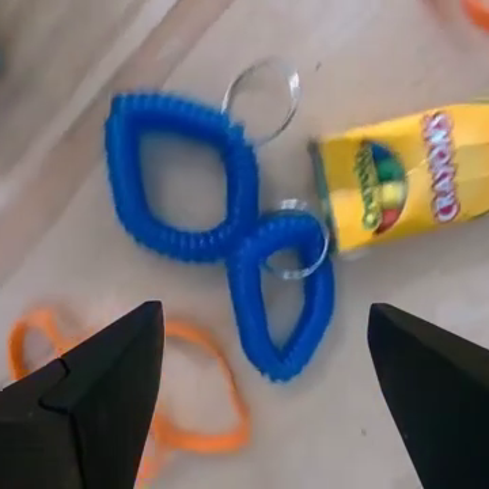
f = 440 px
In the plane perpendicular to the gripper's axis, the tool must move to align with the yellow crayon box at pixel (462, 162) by 67 mm to the right and 33 mm up.
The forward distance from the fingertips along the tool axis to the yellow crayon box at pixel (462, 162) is 46 mm.
